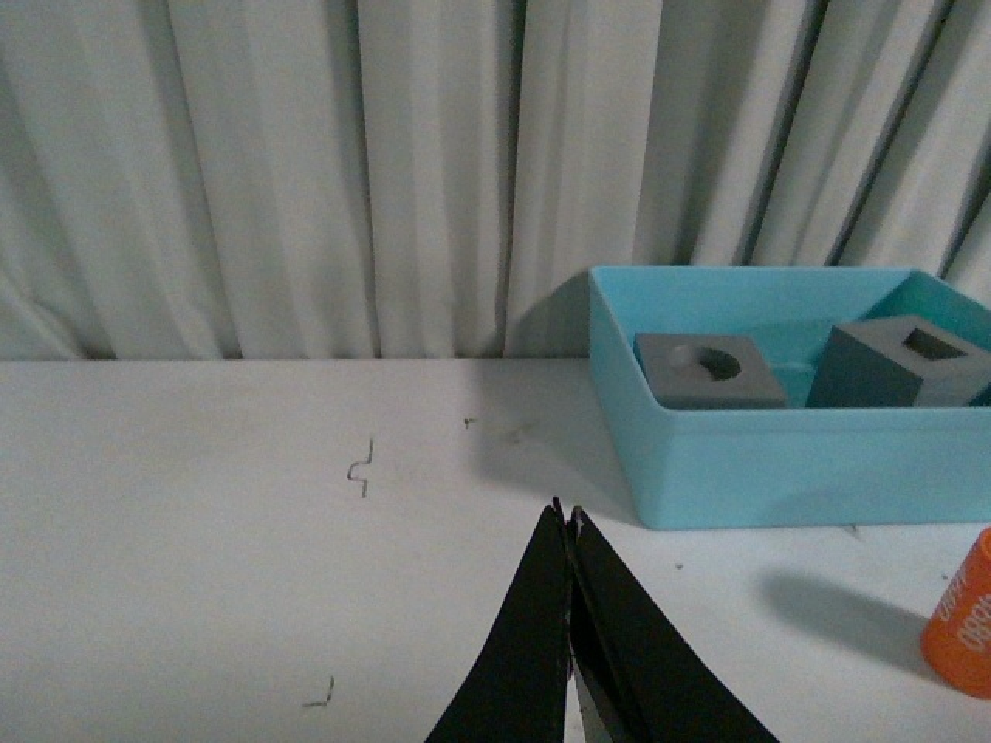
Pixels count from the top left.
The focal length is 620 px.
In the picture from the camera on the wrist, what's the up/down difference between the orange cylinder and the gripper's direction line?
A. up by 203 mm B. down by 203 mm

B

Do you need to move left to be aligned with the blue box near (875, 483)?
A. Yes B. No

B

how far is the orange cylinder off the gripper centerline, left or right?
A. left by 232 mm B. right by 232 mm

B

